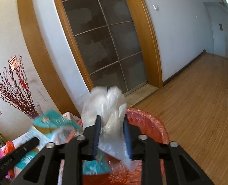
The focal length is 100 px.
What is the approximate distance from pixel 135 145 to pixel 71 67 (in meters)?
0.908

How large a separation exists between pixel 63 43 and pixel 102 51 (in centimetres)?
55.5

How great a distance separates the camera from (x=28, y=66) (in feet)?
2.109

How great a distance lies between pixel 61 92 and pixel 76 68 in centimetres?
25.9

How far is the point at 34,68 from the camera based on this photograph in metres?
0.678

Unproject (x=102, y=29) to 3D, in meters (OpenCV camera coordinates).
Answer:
(-0.135, -0.779, 1.099)

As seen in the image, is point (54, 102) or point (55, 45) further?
point (54, 102)

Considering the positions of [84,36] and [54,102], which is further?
[84,36]

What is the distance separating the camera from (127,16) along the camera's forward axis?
1161 millimetres

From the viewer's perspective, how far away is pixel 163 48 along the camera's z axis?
1278 millimetres

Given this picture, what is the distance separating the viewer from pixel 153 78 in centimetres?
153.9

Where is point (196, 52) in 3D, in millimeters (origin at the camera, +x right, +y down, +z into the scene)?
(2100, -1002, 1861)

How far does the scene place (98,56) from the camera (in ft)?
3.954

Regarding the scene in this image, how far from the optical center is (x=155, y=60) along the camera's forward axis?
1.305m

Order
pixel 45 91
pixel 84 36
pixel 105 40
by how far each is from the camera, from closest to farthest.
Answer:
pixel 45 91 < pixel 84 36 < pixel 105 40

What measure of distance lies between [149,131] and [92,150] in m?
0.249

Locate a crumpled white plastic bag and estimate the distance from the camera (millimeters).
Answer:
[107, 103], 118 millimeters

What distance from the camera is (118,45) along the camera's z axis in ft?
4.164
